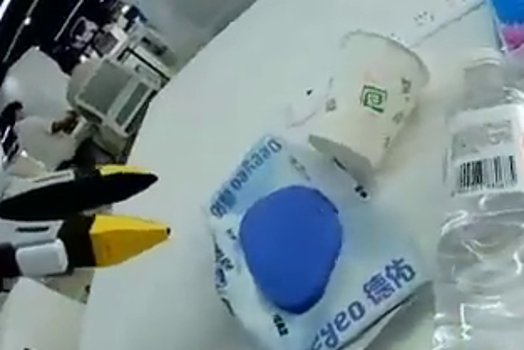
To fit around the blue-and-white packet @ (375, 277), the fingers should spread 12.6 centimetres.
